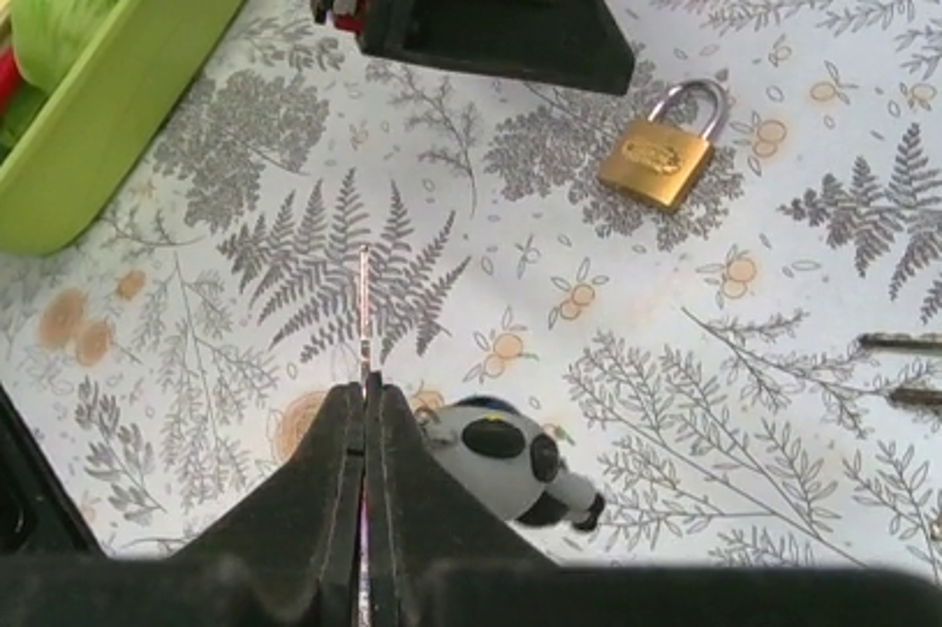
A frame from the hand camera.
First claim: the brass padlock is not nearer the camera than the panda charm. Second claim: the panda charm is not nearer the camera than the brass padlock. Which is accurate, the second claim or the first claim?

the first claim

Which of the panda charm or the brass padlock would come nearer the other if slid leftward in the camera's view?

the brass padlock

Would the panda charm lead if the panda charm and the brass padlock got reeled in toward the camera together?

yes

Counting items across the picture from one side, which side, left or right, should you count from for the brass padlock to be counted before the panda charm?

right

